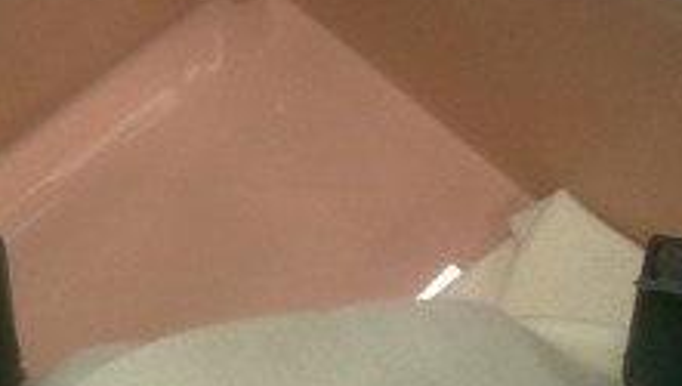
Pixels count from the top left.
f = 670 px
* **depth at the surface at x=183, y=186:** 8 inches
* **nearer item, the surface at x=186, y=214 vs the surface at x=232, y=1:** the surface at x=186, y=214
* **distance camera to the surface at x=124, y=236:** 8 inches
